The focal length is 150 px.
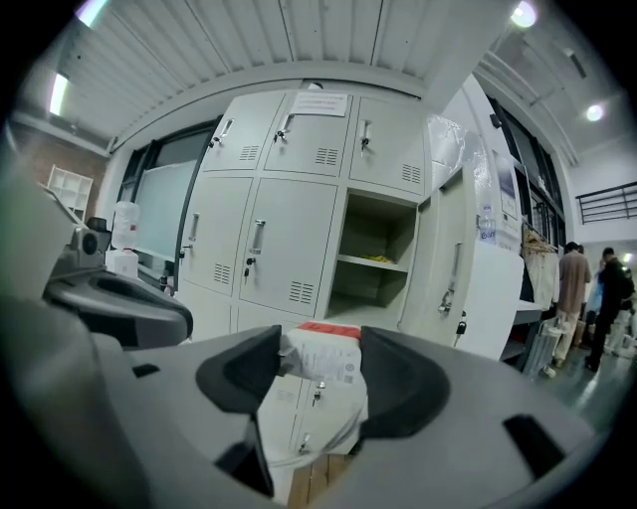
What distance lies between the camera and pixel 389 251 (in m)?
0.77

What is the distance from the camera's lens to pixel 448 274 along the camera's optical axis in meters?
0.25

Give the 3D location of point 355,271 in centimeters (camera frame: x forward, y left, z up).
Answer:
(85.3, -20.3, -10.2)

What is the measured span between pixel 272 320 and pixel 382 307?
51.0cm

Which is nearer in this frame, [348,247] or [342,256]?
[342,256]

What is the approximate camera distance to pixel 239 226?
471mm

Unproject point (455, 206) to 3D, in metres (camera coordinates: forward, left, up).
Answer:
(0.244, -0.280, 0.100)

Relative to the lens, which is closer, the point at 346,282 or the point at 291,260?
the point at 291,260

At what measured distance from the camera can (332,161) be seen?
450 millimetres

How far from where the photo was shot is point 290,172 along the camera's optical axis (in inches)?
18.04

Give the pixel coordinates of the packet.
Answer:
[321,383]

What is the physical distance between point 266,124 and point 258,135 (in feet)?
0.20

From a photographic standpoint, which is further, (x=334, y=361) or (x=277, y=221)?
(x=277, y=221)

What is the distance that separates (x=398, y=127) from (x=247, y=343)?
0.72 metres

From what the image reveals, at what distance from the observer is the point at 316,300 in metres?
0.45

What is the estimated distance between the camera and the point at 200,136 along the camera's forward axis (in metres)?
1.43

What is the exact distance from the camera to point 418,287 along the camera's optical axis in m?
0.37

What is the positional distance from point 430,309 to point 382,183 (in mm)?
388
